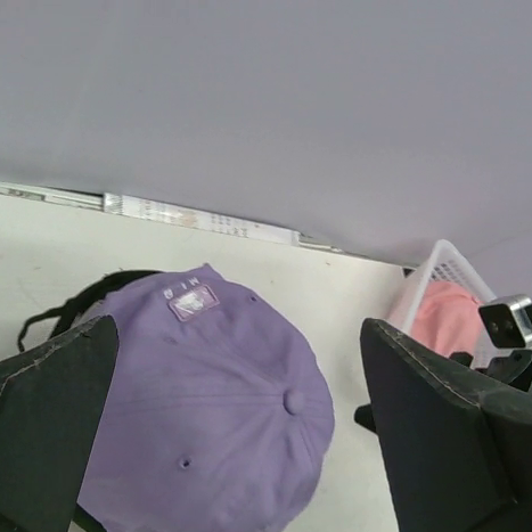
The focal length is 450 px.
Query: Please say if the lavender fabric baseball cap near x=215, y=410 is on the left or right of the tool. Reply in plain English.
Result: Measured against the claw, the lavender fabric baseball cap near x=215, y=410 lies left.
